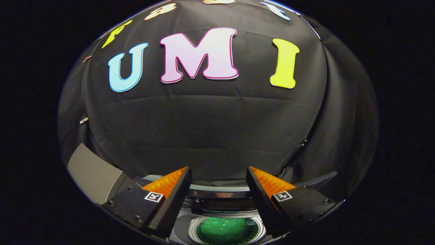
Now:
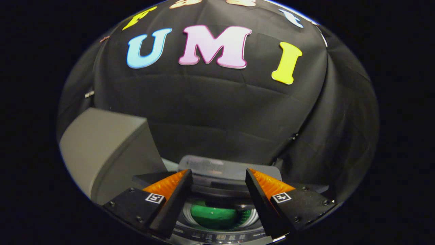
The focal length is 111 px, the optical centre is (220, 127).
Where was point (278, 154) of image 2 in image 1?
[287, 163]
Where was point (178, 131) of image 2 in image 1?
[177, 154]
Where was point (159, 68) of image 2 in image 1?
[143, 90]
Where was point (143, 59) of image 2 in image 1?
[125, 81]
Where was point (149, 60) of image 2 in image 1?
[131, 81]
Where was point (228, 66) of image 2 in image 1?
[217, 78]
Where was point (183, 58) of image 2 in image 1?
[165, 75]
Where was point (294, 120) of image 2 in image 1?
[301, 127]
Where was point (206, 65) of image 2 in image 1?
[192, 81]
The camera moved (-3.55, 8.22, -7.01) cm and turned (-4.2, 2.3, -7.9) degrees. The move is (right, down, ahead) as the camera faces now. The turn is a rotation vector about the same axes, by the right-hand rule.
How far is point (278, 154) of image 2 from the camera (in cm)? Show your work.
Same point in image 1: (287, 163)
Lens distortion: too large to triangulate
Depth by eye ≈ 89.1 cm
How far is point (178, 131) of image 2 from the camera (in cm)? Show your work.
Same point in image 1: (177, 154)
Lens distortion: too large to triangulate
Depth by eye ≈ 74.6 cm
